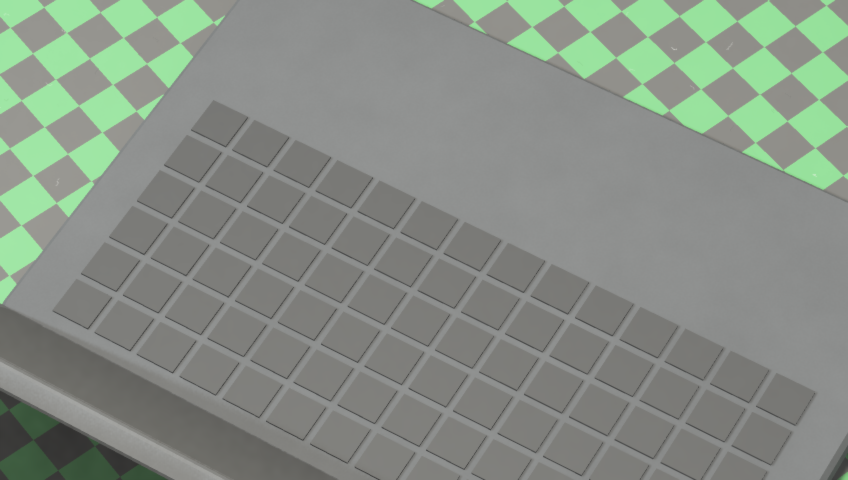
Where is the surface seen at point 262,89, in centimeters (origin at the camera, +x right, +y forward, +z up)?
(-6.3, 124.8, 5.9)

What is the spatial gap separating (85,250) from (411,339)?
0.13 metres

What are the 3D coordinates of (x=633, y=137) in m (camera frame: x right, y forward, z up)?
(0.081, 1.231, 0.040)

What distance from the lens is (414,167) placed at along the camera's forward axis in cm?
122.6

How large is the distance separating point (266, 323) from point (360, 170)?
0.08 metres

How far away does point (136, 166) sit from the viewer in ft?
4.04

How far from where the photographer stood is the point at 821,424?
1160 mm

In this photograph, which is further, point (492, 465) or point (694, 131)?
point (694, 131)

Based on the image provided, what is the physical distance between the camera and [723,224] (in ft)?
3.96

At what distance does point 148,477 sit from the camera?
1.17 metres

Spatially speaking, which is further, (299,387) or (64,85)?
(64,85)

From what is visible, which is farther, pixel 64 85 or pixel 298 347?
pixel 64 85

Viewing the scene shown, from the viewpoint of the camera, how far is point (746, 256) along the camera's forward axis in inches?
47.25

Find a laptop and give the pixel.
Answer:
[433, 274]

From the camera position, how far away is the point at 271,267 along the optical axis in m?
1.20

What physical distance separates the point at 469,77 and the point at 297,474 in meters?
0.22

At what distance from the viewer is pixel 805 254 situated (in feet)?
3.94

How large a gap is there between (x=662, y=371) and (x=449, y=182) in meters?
0.12
